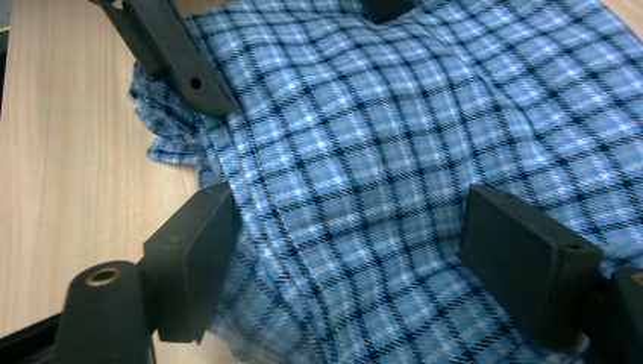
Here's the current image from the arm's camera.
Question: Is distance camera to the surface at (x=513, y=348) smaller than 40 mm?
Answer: No

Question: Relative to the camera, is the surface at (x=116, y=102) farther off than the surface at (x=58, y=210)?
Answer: Yes

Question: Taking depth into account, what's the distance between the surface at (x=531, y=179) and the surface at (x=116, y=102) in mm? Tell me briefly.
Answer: About 164 mm apart.

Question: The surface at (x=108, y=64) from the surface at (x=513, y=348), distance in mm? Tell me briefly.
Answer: Roughly 192 mm.

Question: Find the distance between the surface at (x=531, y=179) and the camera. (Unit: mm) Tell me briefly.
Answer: Maybe 91 mm.

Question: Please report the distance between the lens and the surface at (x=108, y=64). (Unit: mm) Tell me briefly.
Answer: It's about 158 mm away.

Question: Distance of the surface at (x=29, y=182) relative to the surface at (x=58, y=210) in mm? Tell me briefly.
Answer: My estimate is 20 mm.

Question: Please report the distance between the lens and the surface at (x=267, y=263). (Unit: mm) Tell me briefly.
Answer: Estimated at 78 mm.

